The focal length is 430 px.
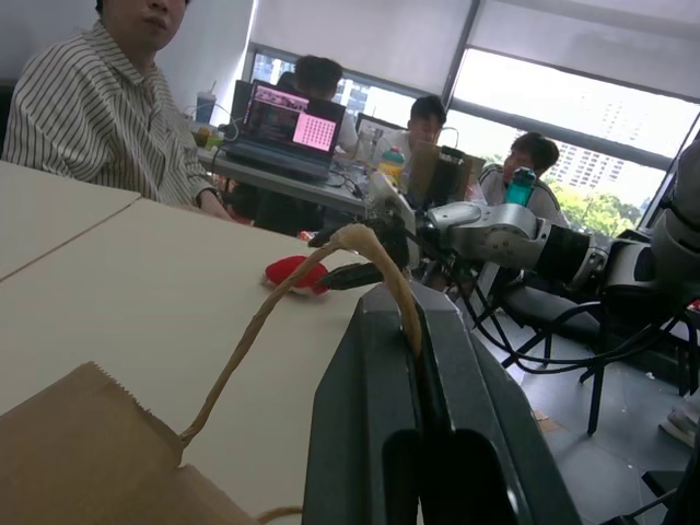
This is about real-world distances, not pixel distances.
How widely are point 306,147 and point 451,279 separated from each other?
798mm

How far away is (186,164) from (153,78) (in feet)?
0.638

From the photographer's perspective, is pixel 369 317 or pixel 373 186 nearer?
pixel 369 317

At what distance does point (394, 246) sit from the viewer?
0.466 m

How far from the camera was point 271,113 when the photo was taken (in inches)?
44.49

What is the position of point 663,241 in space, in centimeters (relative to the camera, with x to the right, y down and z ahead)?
(25.9, -2.1, 35.5)

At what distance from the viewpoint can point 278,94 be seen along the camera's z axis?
1118mm

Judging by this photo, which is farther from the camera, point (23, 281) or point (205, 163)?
point (205, 163)

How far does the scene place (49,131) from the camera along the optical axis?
864mm

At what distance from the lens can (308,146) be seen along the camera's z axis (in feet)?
3.842

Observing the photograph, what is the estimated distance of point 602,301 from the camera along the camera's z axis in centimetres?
41.5

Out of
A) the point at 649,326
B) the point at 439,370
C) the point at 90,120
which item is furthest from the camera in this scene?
the point at 90,120

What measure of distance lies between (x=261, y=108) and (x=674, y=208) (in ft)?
3.263

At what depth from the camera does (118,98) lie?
2.915 feet

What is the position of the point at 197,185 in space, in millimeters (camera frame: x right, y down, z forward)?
(-337, -177, 943)

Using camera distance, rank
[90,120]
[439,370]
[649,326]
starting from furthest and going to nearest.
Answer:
[90,120]
[649,326]
[439,370]

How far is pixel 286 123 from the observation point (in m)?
1.143

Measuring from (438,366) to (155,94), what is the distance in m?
1.041

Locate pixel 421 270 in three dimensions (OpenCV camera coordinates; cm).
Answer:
(8.1, 0.6, 49.8)

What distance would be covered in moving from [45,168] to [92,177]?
0.083 m

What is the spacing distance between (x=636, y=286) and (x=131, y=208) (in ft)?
2.313

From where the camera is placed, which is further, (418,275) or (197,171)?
(197,171)

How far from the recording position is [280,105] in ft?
3.695
